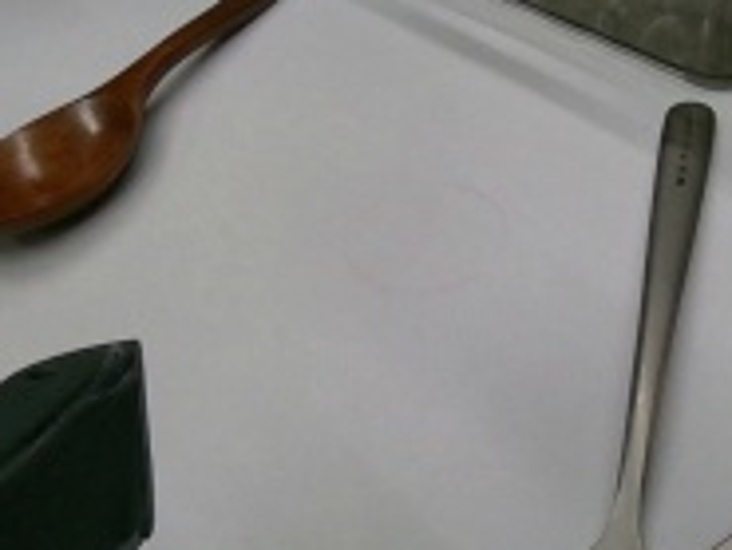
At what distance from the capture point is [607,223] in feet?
0.653

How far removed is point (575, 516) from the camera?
0.148 m

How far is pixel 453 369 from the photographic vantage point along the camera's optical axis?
17.7cm

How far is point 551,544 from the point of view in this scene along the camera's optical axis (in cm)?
14.5

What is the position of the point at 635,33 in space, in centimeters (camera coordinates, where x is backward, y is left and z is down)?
(-24.0, -7.7, -6.9)

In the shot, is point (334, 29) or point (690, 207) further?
point (334, 29)

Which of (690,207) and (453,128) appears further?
(453,128)

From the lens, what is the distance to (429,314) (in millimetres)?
189

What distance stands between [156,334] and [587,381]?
0.321 feet

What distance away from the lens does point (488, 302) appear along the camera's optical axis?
0.188 m

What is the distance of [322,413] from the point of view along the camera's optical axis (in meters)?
0.176

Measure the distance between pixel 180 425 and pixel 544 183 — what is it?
104 mm

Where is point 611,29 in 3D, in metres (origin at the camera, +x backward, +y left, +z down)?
(-0.246, -0.072, -0.071)

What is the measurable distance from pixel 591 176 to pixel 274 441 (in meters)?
0.102

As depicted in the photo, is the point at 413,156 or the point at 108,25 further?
the point at 108,25

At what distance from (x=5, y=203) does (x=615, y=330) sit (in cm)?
15.8

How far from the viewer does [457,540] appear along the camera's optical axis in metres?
0.150

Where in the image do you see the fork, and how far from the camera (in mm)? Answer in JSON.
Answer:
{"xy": [631, 488], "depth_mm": 148}
